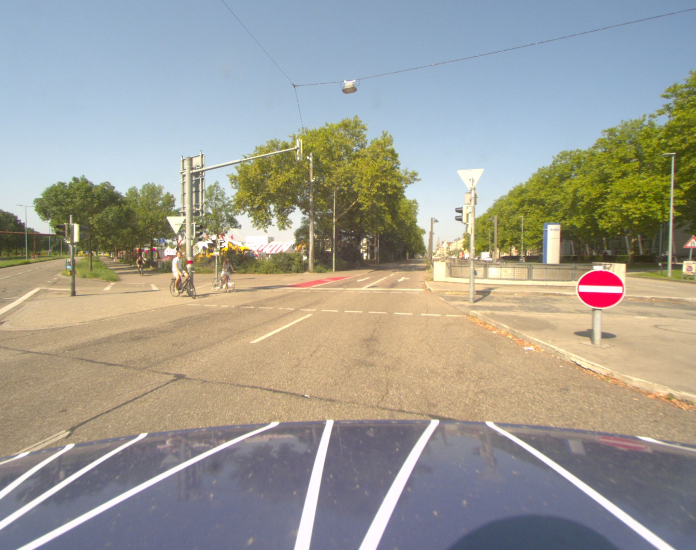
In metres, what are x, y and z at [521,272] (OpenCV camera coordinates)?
(7.74, -0.11, 14.48)

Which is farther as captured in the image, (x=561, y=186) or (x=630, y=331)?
(x=561, y=186)

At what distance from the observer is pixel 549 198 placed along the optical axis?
48137mm

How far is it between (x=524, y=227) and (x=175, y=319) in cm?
6907

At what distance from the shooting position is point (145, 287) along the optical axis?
18.2 m

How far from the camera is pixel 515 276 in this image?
14558 mm

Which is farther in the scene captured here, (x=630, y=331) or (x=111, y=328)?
(x=111, y=328)

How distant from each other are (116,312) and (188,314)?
105 inches

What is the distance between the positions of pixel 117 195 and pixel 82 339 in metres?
26.0

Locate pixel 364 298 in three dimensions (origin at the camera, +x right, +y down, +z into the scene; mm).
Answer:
(618, 970, 12942)

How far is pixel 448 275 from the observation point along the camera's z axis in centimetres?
1663

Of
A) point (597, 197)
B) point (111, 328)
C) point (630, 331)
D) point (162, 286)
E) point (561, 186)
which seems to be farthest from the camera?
point (561, 186)

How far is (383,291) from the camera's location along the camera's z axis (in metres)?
15.4

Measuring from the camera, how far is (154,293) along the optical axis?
15415 mm

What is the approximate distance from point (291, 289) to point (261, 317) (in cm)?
774

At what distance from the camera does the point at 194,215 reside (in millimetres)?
12853

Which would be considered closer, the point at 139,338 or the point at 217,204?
the point at 139,338

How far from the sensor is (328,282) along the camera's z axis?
807 inches

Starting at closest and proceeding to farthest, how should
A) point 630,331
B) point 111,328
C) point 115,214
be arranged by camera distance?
point 630,331
point 111,328
point 115,214

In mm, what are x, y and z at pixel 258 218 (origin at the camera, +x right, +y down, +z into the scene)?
(-9015, -5625, 30188)

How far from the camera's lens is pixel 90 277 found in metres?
22.9

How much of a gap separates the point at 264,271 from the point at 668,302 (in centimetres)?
2545

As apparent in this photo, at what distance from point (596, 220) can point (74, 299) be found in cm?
4844
